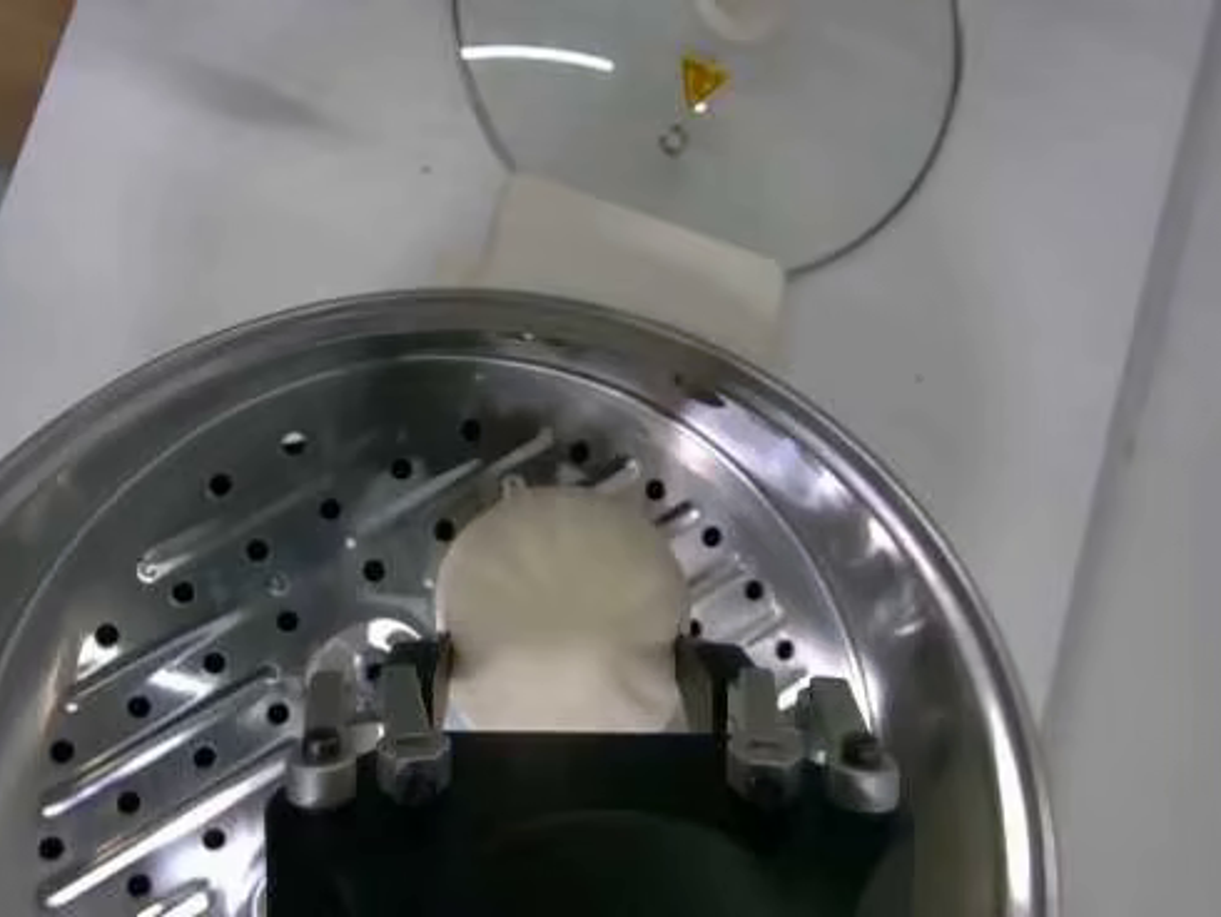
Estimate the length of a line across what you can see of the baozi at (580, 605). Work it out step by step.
Actual span ≈ 7.2 cm
Opposite edges: (437, 605), (688, 605)
Span in the image = 688 − 437 = 251 px
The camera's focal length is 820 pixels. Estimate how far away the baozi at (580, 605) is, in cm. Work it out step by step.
Distance = focal length × actual span ÷ span in the image = 820 × 7.2 ÷ 251 = 23.5 cm
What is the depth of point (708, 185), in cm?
42.0
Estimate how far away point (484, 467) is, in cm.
25.7
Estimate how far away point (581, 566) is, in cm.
23.4
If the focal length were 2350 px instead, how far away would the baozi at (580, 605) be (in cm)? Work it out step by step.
Distance = focal length × actual span ÷ span in the image = 2350 × 7.2 ÷ 251 = 67.4 cm
